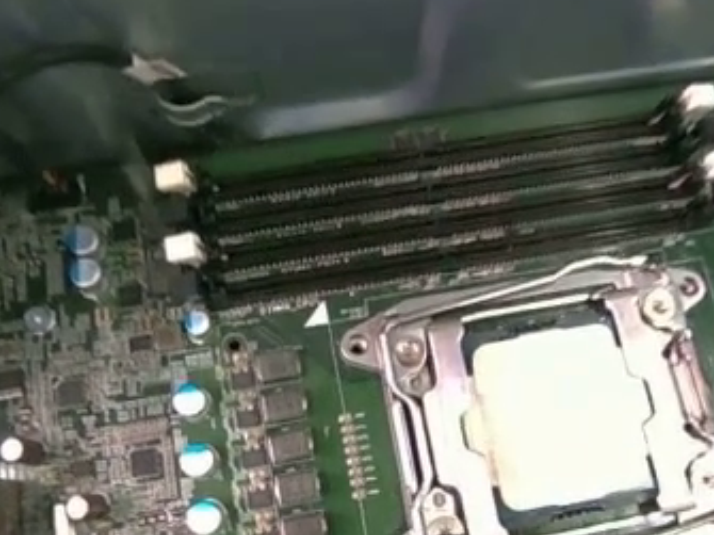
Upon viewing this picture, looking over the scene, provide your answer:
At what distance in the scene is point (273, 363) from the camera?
21.8cm

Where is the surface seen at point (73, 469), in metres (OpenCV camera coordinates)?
(-0.071, 0.051, 0.214)

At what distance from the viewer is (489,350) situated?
8.64 inches

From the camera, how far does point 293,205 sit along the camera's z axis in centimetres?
23.4

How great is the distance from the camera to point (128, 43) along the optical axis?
0.19m

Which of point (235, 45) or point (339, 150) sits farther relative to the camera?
point (339, 150)

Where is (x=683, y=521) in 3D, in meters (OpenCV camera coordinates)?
(0.083, 0.065, 0.214)

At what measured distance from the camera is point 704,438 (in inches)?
8.60

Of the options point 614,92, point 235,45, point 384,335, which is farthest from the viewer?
point 614,92

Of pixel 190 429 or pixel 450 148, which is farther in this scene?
pixel 450 148

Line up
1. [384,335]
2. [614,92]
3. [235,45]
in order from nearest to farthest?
1. [235,45]
2. [384,335]
3. [614,92]

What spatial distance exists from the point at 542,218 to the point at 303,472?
96 mm

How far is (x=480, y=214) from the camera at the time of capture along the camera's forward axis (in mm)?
235

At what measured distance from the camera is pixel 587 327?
0.22 m

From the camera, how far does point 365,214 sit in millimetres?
236

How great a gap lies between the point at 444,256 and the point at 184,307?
71 millimetres

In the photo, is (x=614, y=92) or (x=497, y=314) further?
(x=614, y=92)

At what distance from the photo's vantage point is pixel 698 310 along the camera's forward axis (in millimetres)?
233

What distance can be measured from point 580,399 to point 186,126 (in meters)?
0.13

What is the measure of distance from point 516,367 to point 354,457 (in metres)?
0.05

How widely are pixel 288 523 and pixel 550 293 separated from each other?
0.301 ft

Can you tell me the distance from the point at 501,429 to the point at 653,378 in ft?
0.14

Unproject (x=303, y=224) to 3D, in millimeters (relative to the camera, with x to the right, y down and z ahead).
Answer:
(-15, -12, 235)
